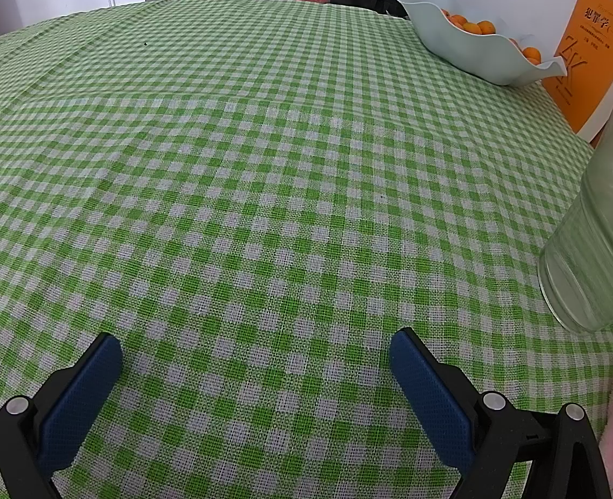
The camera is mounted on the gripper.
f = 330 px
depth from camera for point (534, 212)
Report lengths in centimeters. 18.2 cm
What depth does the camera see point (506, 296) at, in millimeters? 143 mm
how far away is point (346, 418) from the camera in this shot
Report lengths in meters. 0.107 m
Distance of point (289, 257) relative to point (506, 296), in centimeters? 11.0 cm
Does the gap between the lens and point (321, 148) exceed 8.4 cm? yes
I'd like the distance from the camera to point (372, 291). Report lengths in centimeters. 13.7 cm
